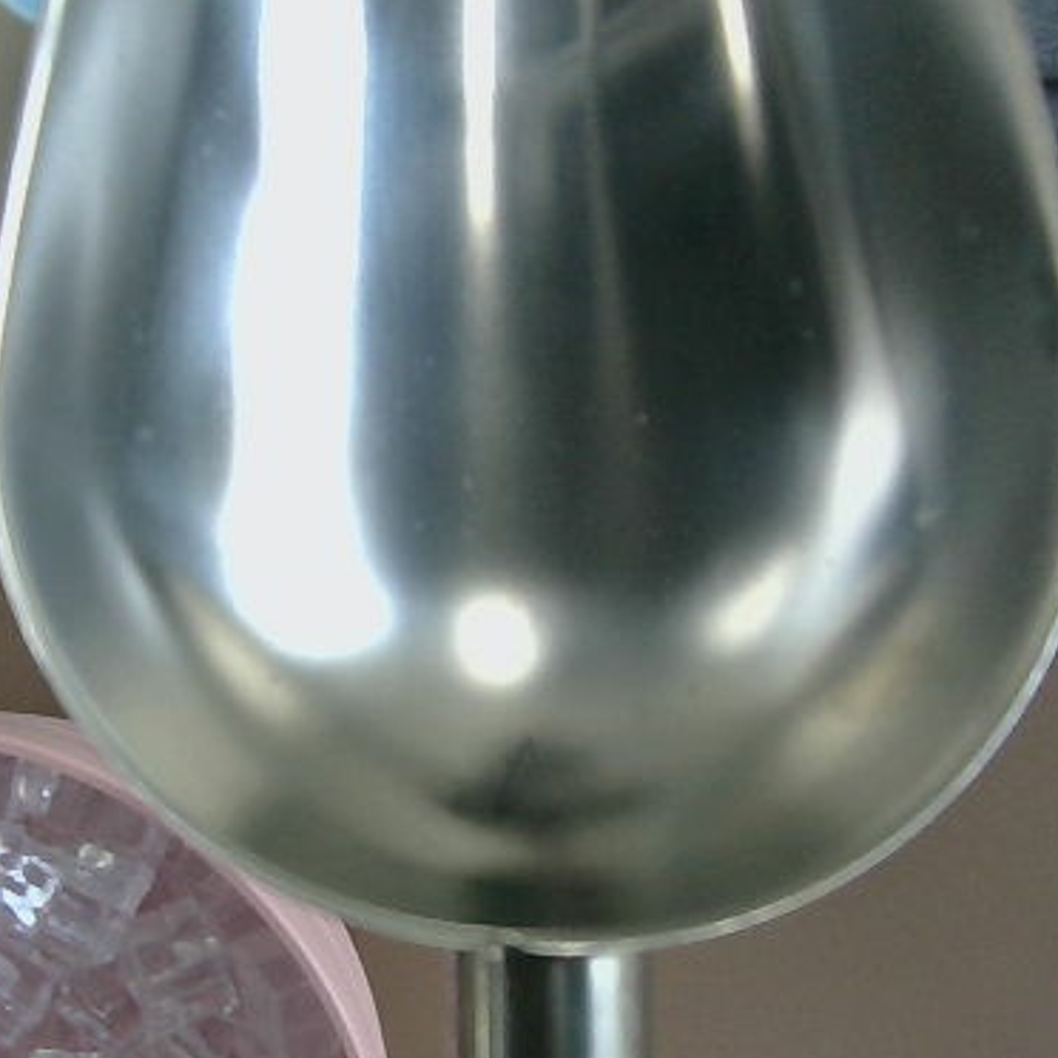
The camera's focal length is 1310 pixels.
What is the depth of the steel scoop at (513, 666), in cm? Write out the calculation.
Actual size ≈ 9.8 cm
Edge pixels: (44, 666), (1042, 666)
Size in the image = 1042 - 44 = 998 px
Distance from the camera = focal length × actual size / size in the image = 1310 × 9.8 / 998 = 12.9 cm
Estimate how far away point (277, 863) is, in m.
0.12
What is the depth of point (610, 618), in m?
0.14
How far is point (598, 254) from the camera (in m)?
0.14
